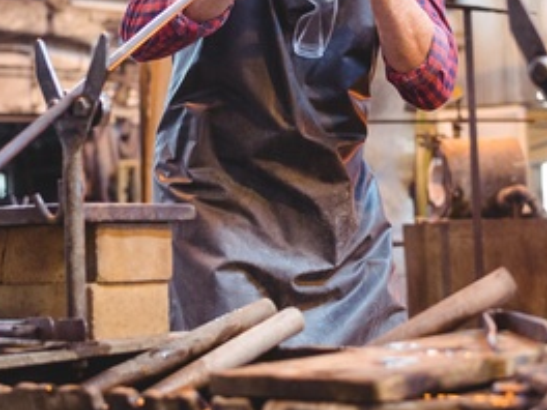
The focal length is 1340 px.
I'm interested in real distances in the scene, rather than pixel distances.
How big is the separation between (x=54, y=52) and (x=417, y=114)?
412cm

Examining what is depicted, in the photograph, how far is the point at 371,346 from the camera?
240cm

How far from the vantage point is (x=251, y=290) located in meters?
3.48

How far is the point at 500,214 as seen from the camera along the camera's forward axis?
30.6 feet

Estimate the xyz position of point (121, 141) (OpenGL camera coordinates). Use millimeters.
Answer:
(-1391, 580, -12352)

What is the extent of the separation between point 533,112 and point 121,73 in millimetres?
4914

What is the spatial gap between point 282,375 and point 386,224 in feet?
5.99

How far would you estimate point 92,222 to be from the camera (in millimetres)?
3469

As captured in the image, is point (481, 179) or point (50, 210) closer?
point (50, 210)

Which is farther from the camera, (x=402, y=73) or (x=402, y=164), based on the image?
(x=402, y=164)

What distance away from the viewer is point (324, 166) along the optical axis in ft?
11.6

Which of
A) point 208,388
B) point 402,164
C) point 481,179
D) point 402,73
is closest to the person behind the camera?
point 208,388

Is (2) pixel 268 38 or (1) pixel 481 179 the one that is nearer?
(2) pixel 268 38

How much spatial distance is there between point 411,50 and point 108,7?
9543mm

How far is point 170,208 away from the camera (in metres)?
3.45

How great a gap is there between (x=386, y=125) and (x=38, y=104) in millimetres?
4298

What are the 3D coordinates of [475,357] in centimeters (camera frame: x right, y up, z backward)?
(30, -23, -200)

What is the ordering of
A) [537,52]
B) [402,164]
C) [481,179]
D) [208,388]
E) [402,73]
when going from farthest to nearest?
[402,164]
[481,179]
[402,73]
[208,388]
[537,52]

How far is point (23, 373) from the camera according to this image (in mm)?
2689

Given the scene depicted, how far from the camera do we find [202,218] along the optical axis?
11.7 feet

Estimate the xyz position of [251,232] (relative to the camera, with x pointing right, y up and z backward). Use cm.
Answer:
(-6, -7, -352)

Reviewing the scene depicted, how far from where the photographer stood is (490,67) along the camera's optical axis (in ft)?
49.6

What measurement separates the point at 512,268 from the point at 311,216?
5.04 meters
